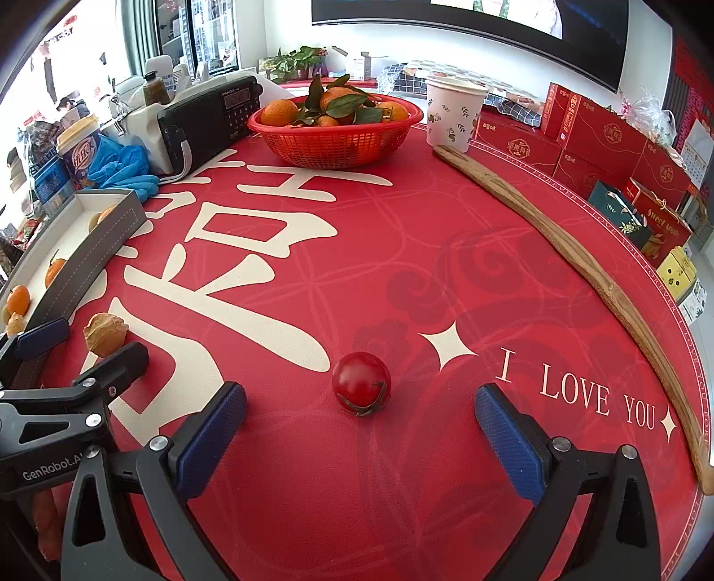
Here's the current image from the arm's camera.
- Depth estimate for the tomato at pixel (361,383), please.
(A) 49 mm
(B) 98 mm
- (B)
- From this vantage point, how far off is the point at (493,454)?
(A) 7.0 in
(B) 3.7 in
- (B)
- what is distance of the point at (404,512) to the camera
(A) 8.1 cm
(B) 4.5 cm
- (A)
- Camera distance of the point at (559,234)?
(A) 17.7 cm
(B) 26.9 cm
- (A)
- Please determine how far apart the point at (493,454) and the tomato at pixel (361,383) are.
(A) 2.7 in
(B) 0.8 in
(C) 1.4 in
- (A)
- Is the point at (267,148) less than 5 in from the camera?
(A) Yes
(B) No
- (B)
